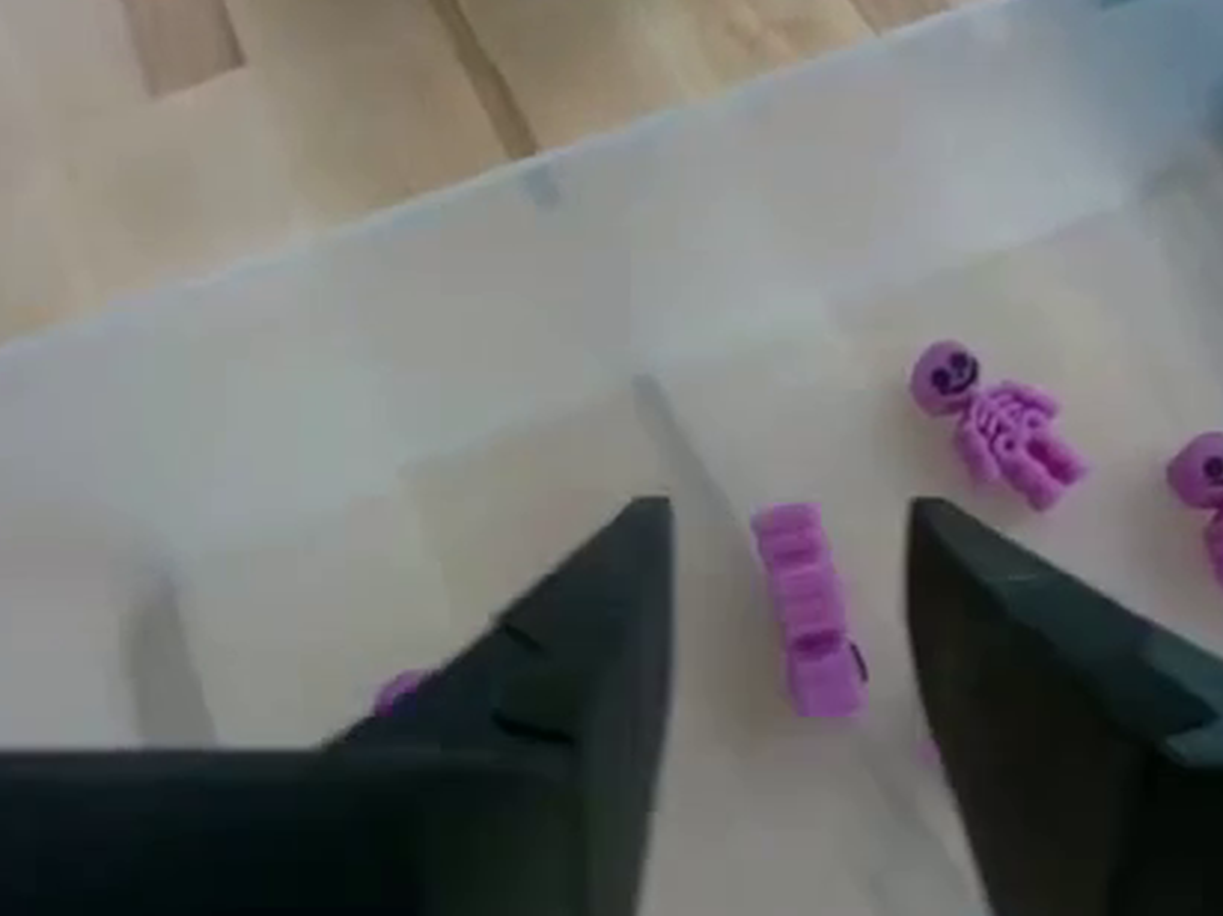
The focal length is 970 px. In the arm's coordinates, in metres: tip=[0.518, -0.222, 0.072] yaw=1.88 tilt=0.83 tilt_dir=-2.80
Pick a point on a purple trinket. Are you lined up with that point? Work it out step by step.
Purple trinket: pixel (804, 617)
Where the gripper would land if it went straight down: (790, 658)
Offset right in the picture ≈ 0.002 m
Offset up in the picture ≈ 0.007 m
Picture right, in the arm's axes = (cos(yaw), sin(yaw)) = (cos(1.88), sin(1.88)) = (-0.304, 0.953)
Picture up, in the arm's axes = (-sin(yaw), cos(yaw)) = (-0.953, -0.304)
Move = offset right · picture right + offset up · picture up = 0.002 · (-0.304, 0.953) + 0.007 · (-0.953, -0.304) = (-0.007, 0.000) m
Goal = tip + move = (0.518, -0.222) + (-0.007, 0.000) = (0.511, -0.222) m
Distance to move = √((-0.007)² + 0.000²) = 0.007 m
Lined up (within 0.02 m)? 0.007 < 0.02, so yes
